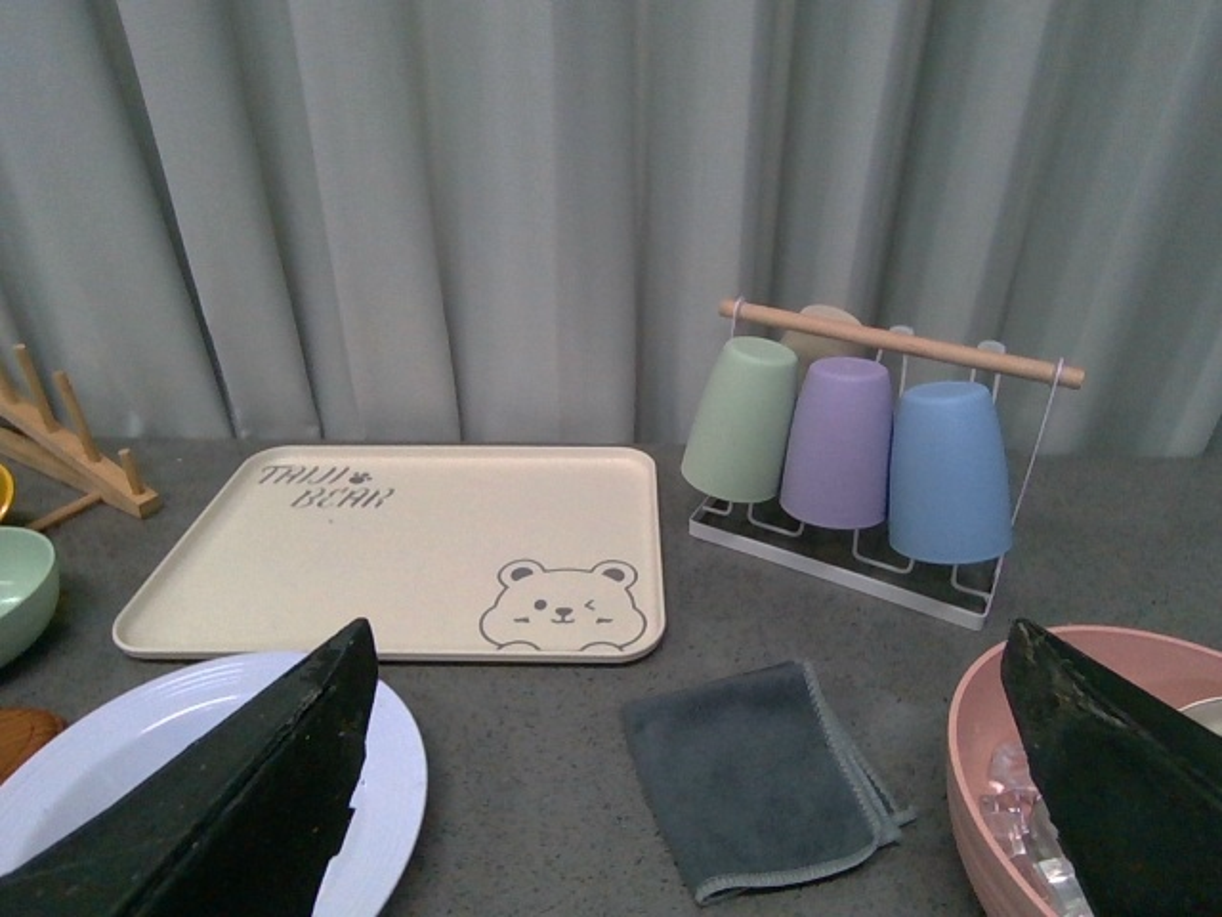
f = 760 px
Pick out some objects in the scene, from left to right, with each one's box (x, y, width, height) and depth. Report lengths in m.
white plate: [0, 651, 428, 266]; 0.399 m
green bowl: [0, 525, 59, 142]; 0.537 m
brown sponge: [0, 709, 67, 74]; 0.445 m
beige tray: [113, 447, 551, 216]; 0.603 m
dark gray cloth: [622, 661, 291, 243]; 0.416 m
plastic cup: [682, 336, 116, 166]; 0.551 m
cup rack: [689, 300, 396, 330]; 0.584 m
plastic cup: [779, 304, 88, 76]; 0.570 m
plastic cup: [781, 357, 113, 172]; 0.522 m
plastic cup: [888, 382, 124, 183]; 0.490 m

